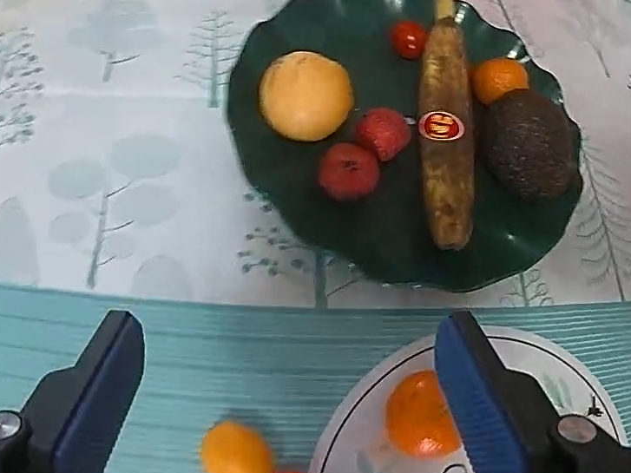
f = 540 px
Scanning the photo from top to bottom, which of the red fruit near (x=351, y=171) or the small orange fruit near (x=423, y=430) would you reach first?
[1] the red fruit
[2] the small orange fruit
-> 1
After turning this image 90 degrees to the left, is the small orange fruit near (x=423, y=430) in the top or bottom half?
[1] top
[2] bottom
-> 1
